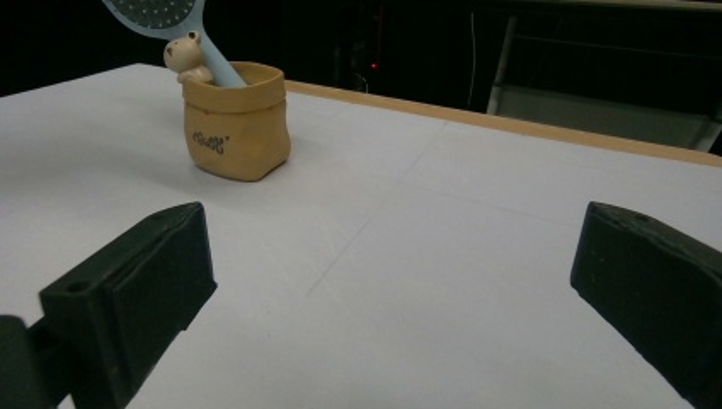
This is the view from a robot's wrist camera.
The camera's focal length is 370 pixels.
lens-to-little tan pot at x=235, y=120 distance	267 mm.
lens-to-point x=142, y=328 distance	63 mm.
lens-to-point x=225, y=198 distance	278 mm.
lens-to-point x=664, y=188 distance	295 mm.
